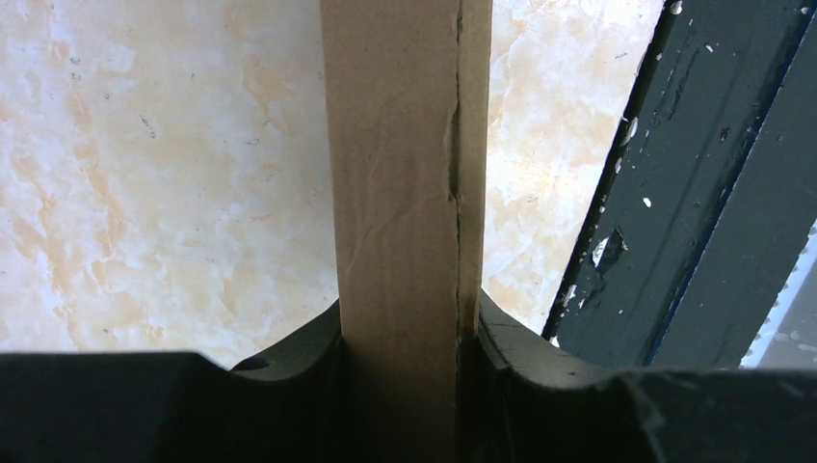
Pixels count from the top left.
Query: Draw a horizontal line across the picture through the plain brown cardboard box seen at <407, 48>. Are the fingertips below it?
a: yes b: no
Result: a: yes
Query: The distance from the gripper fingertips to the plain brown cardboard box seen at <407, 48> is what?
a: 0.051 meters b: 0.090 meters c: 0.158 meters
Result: b: 0.090 meters
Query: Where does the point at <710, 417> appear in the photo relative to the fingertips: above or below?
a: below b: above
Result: a: below
